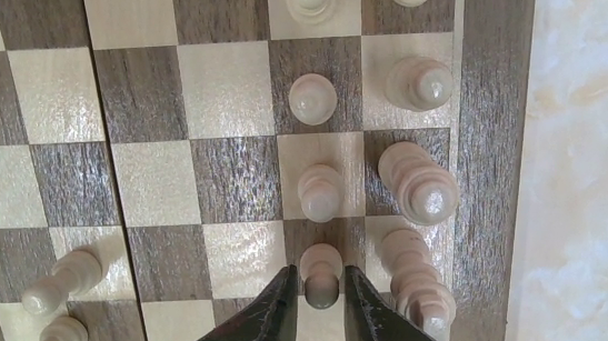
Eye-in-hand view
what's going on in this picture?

a gripper is reaching for a pale chess piece on a wooden chessboard, with other light pieces standing around it.

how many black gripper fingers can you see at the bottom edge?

there are two black gripper fingers.

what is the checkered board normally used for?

playing games like chess

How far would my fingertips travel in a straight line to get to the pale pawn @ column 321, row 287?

0.8cm.

